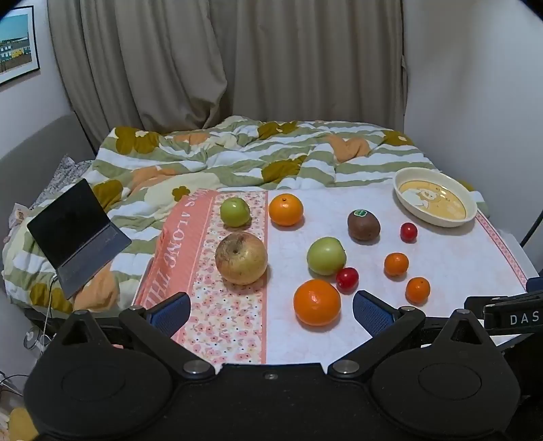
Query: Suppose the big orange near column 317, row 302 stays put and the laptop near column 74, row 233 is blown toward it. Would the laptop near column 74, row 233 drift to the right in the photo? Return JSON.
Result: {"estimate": "yes"}
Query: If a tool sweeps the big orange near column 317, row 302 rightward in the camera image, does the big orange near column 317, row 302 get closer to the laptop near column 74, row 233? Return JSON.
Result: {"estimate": "no"}
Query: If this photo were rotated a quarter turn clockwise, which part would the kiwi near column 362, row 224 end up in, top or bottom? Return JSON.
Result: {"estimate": "bottom"}
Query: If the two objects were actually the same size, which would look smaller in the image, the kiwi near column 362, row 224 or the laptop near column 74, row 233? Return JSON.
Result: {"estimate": "the laptop"}
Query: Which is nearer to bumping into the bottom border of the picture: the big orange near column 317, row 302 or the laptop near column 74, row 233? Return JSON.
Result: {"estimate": "the big orange"}
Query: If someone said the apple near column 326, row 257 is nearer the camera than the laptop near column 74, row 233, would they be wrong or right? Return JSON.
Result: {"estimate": "right"}
